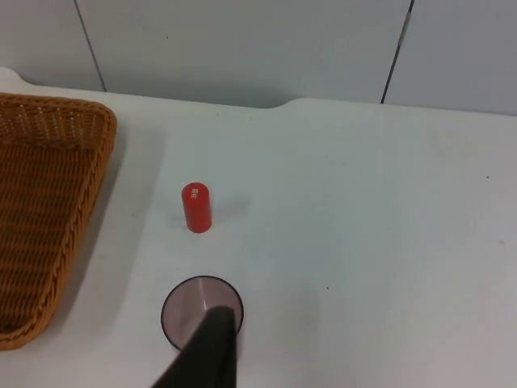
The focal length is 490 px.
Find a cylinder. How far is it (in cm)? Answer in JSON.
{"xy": [195, 206], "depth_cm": 52.3}
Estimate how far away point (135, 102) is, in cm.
69.1
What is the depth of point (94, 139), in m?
0.611
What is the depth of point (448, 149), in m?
0.645
